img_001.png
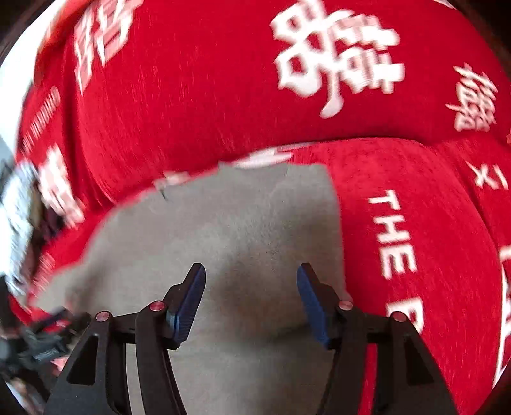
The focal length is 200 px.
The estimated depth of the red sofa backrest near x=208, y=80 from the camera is 8.3 inches.
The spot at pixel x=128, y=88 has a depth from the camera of 8.8 inches.
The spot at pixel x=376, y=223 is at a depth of 6.3 inches.
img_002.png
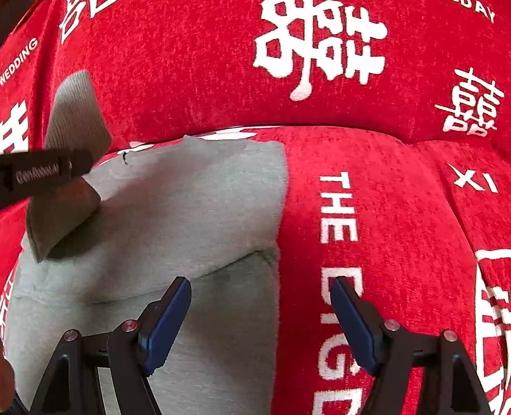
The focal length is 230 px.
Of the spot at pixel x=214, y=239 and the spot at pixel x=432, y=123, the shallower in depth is the spot at pixel x=214, y=239.
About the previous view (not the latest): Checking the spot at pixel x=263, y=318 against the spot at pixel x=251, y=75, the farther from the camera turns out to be the spot at pixel x=251, y=75.
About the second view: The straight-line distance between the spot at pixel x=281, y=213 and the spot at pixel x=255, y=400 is 5.9 inches.
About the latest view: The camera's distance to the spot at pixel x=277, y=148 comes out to 10.5 inches.
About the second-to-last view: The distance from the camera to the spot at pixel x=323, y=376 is 3.6 inches.
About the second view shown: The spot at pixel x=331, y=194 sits 8.8 inches from the camera.
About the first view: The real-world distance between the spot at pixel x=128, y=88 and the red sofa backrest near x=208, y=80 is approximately 5.8 inches.
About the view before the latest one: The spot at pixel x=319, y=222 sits 6.8 inches from the camera.
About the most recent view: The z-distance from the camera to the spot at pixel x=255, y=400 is 4.0 inches.
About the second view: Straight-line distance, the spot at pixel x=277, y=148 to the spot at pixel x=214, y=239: 5.5 inches.
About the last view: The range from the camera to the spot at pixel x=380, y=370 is 2.0 inches.
